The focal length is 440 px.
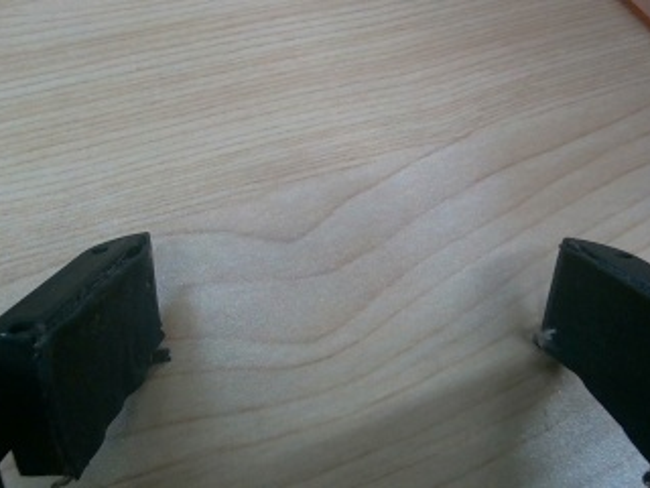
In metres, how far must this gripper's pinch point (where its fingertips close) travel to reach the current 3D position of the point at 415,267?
0.030

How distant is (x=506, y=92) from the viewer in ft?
0.523

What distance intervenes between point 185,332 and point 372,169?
0.076 meters

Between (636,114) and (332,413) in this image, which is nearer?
(332,413)

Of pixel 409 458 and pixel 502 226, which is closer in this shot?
pixel 409 458

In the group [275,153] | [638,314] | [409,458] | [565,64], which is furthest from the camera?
[565,64]

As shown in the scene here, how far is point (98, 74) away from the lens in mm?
143

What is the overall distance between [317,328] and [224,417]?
3.4cm

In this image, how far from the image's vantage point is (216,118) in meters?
0.143

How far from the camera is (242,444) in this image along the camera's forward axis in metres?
0.113

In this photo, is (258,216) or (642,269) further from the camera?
(258,216)

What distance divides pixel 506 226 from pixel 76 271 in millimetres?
122

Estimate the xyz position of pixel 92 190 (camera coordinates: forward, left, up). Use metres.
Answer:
(0.130, 0.070, 0.016)

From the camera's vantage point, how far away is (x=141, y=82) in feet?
0.473

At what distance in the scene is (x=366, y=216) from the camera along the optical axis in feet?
0.451

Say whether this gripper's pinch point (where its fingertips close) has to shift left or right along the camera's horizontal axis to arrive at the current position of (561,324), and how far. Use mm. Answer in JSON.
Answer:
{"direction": "right", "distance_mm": 46}

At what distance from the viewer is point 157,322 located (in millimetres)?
94

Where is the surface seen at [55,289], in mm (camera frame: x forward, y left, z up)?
(71, 44, -8)

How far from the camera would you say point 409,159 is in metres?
0.145

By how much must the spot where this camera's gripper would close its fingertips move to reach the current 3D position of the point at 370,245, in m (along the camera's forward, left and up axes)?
(0.022, -0.007, 0.006)

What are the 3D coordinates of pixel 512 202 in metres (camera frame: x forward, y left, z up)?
(0.145, -0.061, 0.014)

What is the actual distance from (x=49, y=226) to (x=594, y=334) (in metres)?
0.141

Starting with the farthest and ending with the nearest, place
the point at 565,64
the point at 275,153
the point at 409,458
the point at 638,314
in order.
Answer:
the point at 565,64, the point at 275,153, the point at 409,458, the point at 638,314

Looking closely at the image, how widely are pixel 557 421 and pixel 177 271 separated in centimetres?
11.6

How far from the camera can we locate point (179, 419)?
0.373 feet

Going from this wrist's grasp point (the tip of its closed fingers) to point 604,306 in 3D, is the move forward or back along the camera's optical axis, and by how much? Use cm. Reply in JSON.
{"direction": "back", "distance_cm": 2.5}

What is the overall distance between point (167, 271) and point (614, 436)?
0.442 ft
